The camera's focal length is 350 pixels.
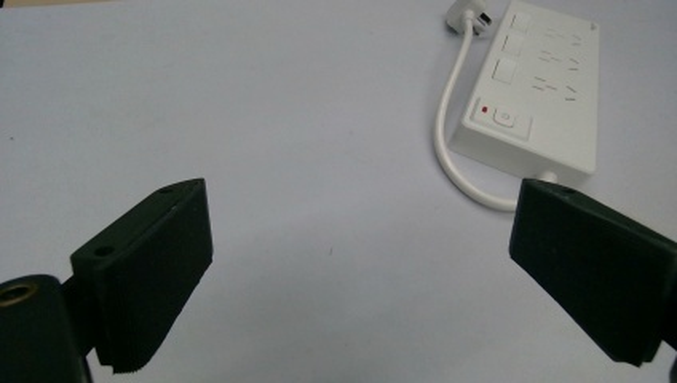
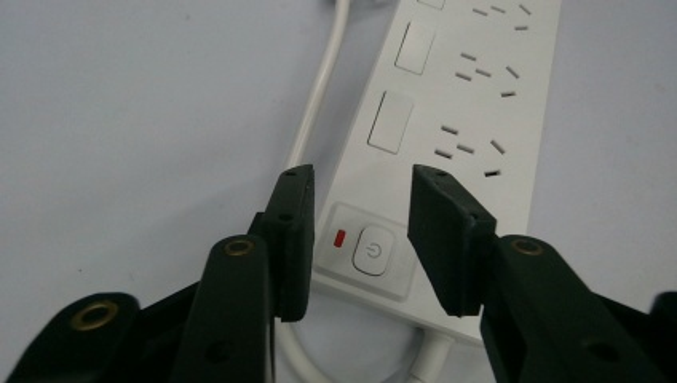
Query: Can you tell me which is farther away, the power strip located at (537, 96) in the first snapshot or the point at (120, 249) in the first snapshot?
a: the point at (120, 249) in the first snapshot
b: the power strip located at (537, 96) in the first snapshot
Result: b
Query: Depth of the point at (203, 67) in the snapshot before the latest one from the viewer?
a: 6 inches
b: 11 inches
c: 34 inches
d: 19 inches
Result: b
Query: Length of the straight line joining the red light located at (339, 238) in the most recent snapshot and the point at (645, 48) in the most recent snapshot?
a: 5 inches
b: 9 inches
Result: b
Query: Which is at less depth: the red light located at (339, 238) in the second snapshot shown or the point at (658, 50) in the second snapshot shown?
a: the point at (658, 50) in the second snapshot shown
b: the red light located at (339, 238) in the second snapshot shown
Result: b
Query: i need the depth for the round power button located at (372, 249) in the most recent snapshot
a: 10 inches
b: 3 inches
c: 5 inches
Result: c
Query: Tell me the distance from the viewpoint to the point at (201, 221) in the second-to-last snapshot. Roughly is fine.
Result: 4 inches
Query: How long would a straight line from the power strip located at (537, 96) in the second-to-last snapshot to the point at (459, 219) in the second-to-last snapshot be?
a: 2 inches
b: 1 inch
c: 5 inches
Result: c
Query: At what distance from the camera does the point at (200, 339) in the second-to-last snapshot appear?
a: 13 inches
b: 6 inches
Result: b
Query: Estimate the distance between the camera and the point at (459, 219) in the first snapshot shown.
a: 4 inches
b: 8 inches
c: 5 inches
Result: b
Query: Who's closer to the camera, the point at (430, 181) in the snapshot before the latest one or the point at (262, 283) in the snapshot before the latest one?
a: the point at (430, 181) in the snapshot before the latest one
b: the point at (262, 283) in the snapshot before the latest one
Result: b
